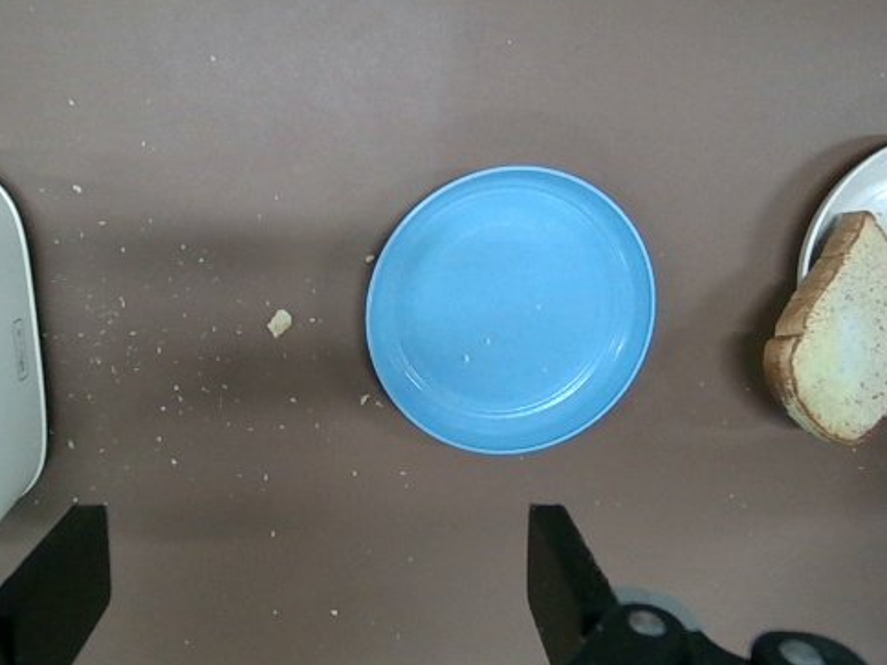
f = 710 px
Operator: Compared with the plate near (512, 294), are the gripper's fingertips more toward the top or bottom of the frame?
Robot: bottom
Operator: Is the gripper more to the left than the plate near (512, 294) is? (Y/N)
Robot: Y
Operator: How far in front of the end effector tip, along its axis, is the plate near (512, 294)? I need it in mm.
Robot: about 326 millimetres
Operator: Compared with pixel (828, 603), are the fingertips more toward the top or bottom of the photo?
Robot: top
